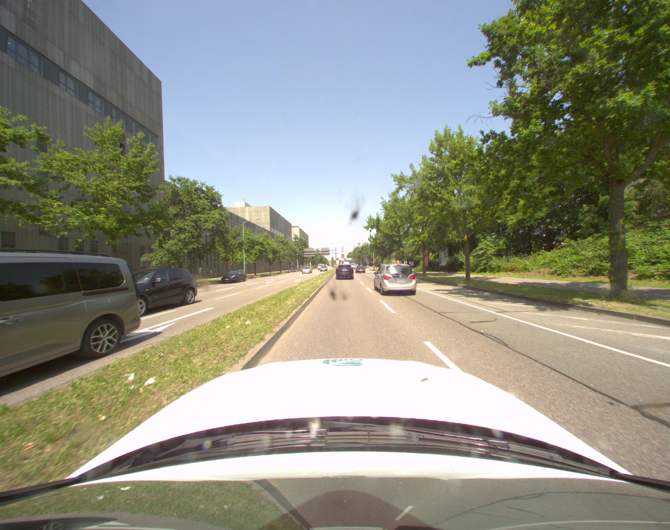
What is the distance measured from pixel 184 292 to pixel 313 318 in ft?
23.1

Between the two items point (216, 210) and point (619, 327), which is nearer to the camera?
point (619, 327)

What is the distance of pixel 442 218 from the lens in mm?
20711

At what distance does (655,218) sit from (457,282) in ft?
41.8

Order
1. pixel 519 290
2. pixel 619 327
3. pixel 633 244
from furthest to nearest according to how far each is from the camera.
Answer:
pixel 633 244 → pixel 519 290 → pixel 619 327

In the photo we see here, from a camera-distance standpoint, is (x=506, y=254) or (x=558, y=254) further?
(x=506, y=254)

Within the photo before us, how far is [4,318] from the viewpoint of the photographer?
310 cm

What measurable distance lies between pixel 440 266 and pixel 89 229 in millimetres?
41139

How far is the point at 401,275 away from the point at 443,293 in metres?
2.91

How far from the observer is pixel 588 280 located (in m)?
14.4

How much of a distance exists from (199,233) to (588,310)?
108 ft

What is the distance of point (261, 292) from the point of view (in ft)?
50.5

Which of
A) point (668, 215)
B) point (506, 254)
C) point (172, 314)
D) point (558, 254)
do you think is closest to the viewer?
point (172, 314)

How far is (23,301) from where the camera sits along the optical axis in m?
3.30

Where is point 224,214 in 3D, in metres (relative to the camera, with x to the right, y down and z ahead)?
(-12.53, -5.24, 27.18)

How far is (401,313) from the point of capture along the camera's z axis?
793 centimetres

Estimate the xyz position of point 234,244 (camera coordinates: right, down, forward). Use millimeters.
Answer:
(-15815, -2844, 37745)

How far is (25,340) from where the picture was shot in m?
3.25

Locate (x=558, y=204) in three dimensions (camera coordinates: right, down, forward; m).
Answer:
(22.46, -5.95, 25.76)

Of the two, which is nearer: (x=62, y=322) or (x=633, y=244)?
(x=62, y=322)

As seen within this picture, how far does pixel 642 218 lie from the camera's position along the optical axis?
16629 millimetres

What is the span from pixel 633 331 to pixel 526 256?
23109mm

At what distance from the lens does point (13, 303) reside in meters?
3.22
